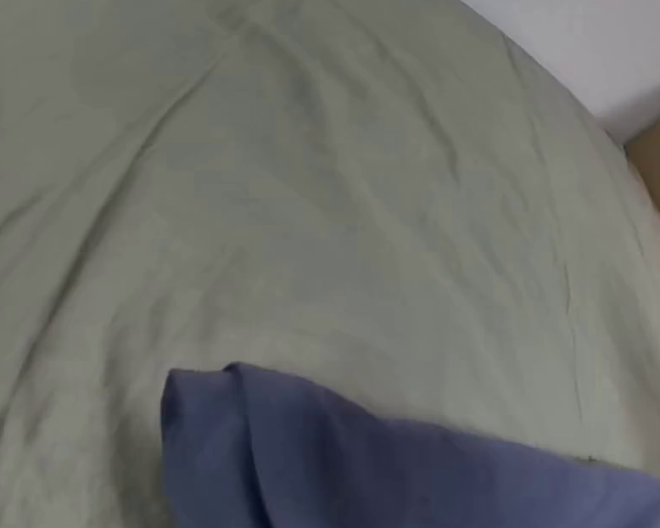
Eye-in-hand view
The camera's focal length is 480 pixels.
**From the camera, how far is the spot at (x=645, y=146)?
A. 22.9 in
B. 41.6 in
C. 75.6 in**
B.

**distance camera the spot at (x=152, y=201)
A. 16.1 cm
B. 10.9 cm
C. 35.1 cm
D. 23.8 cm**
A.

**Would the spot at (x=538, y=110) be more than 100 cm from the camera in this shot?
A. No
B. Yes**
A.

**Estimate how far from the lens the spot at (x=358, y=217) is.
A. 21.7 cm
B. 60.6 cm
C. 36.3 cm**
A.

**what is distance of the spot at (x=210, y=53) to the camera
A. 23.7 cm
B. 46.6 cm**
A.

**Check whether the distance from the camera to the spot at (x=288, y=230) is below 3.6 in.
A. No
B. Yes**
A.

